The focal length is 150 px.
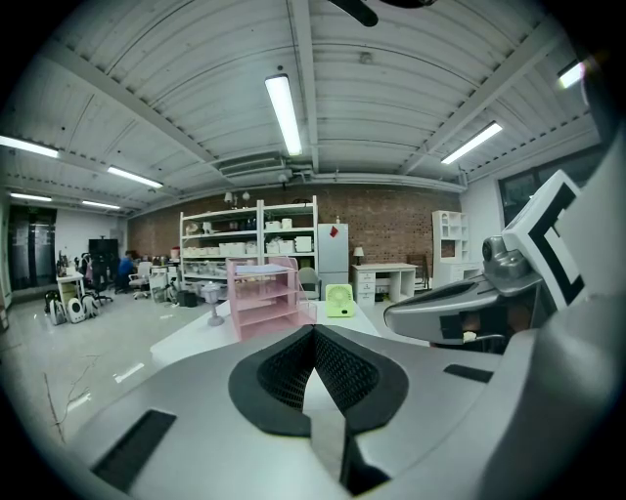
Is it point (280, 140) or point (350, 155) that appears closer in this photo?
point (280, 140)

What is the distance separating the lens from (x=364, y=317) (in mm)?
622

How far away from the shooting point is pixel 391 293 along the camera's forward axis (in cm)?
271.1

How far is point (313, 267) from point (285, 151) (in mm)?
2139

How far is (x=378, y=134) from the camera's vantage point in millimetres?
1865

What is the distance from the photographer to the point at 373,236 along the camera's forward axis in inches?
117.63

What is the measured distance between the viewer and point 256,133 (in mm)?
1830

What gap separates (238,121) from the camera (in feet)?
4.991

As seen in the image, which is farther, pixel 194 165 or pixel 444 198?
pixel 444 198

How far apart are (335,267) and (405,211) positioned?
2.082 metres

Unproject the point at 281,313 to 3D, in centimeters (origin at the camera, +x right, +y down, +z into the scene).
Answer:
(-11.1, 23.2, 51.5)

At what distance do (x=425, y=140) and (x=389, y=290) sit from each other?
2.911 metres

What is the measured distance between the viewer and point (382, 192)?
9.639ft

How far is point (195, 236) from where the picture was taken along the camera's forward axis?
2576 millimetres

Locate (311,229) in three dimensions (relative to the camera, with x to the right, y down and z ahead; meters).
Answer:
(0.001, -0.374, 2.451)

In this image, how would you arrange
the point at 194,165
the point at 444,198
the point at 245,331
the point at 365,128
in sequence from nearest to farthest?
1. the point at 245,331
2. the point at 365,128
3. the point at 194,165
4. the point at 444,198

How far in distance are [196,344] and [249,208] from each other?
2.470m

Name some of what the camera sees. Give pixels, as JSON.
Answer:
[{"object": "organizer", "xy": [263, 298]}]
